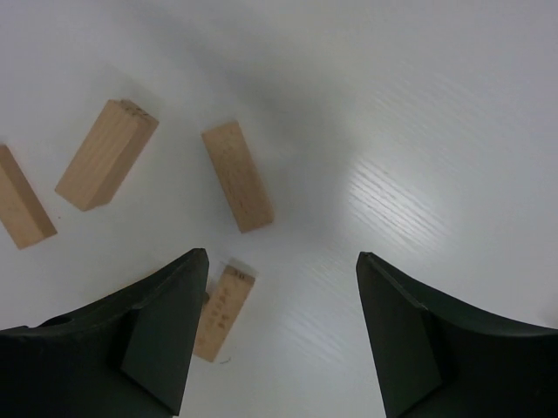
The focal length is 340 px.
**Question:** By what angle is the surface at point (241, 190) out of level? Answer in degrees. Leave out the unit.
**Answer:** 1

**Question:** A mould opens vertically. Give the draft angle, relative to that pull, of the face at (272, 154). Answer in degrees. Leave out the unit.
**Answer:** 90

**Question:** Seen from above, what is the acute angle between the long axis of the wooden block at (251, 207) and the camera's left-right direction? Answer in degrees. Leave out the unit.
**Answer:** 69

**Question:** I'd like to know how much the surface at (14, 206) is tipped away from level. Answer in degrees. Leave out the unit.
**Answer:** 1

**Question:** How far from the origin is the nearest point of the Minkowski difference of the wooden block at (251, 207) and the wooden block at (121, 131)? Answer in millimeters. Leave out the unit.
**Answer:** 33

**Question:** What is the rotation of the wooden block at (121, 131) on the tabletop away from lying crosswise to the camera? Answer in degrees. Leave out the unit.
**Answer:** 52

